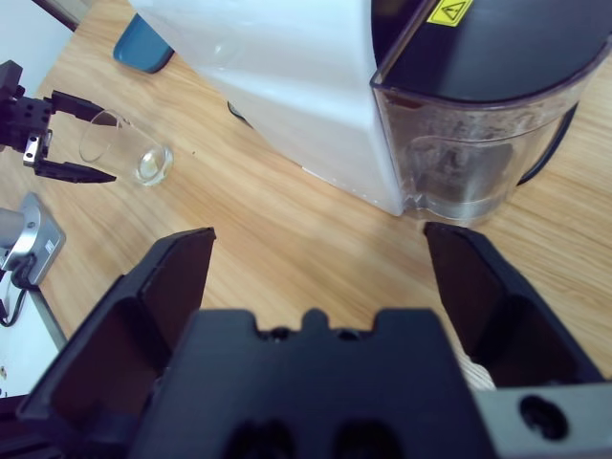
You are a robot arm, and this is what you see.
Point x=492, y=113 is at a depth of 3.9 inches.
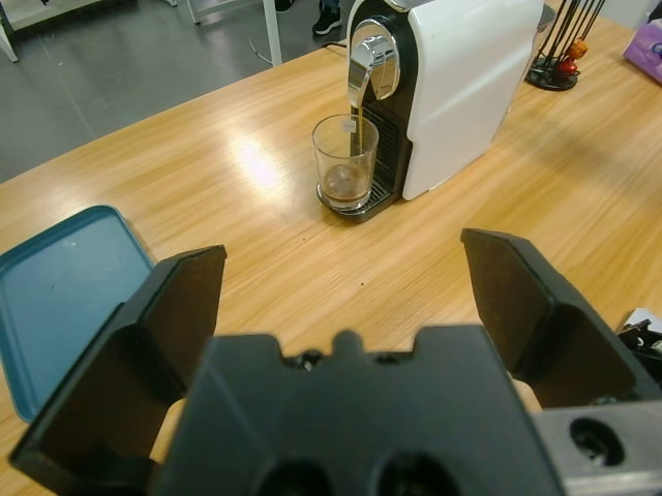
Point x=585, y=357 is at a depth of 2.7 inches.
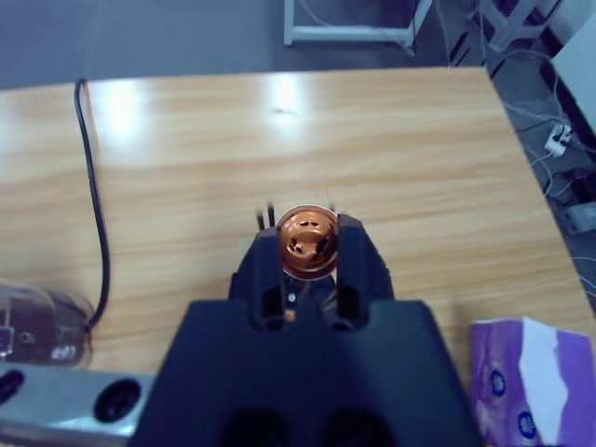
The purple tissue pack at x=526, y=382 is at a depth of 9.5 inches.
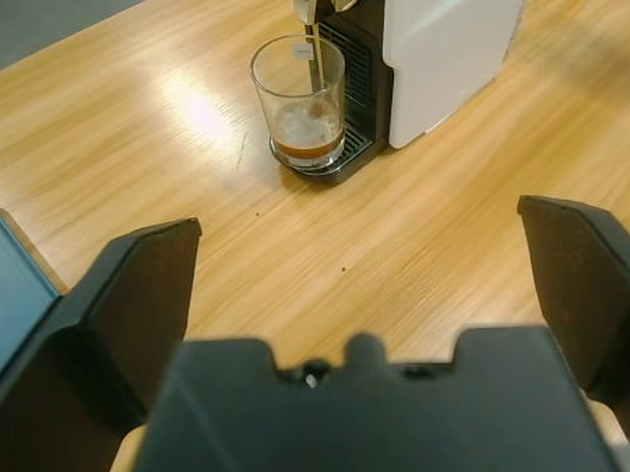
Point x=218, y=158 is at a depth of 16.6 inches.
